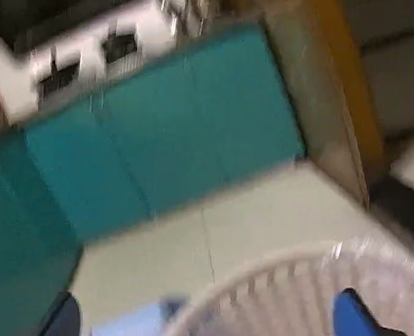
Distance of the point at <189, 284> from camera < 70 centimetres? No.
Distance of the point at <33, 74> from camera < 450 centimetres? Yes.
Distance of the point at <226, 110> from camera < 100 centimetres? No.
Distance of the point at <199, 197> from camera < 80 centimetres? No.
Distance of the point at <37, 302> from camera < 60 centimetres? No.
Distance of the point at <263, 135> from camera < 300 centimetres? Yes.
